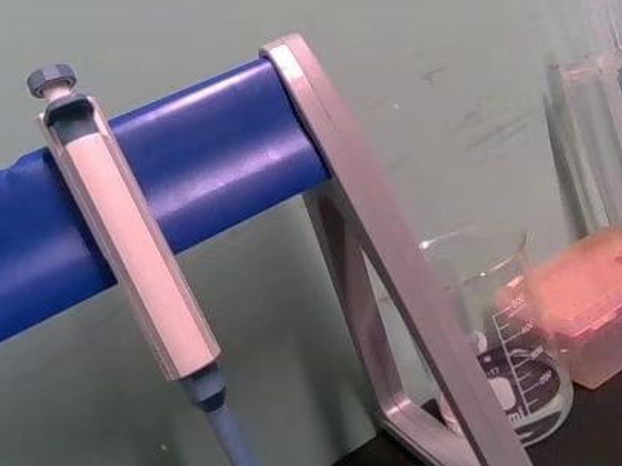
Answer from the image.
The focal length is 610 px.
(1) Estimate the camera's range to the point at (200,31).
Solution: 441 mm
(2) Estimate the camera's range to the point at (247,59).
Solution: 454 mm
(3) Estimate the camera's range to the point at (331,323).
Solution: 490 mm
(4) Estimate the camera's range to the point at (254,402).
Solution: 479 mm
